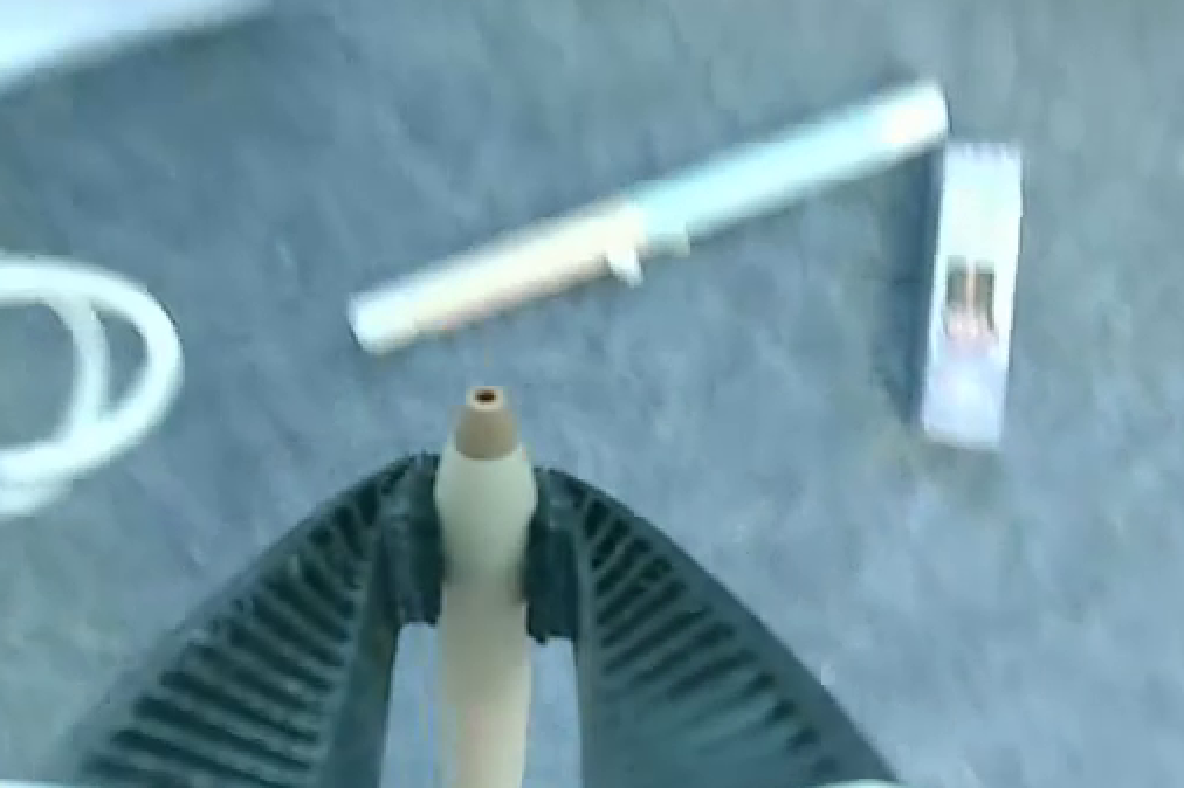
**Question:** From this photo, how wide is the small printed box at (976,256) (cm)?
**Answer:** 1.6 centimeters

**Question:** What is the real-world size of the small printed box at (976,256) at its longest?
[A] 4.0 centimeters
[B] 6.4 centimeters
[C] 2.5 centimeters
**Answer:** [B] 6.4 centimeters

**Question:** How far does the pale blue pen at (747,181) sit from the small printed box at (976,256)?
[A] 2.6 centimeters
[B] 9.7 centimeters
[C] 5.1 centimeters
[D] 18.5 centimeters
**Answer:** [C] 5.1 centimeters

